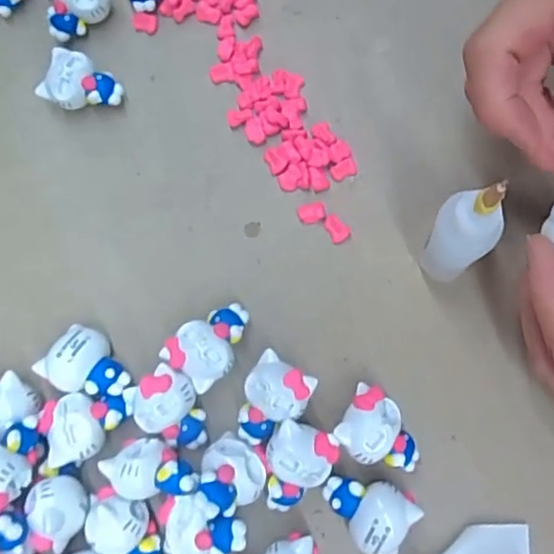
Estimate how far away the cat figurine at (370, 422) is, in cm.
23.9
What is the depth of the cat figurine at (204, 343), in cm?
24.9
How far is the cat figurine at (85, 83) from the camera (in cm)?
27.9
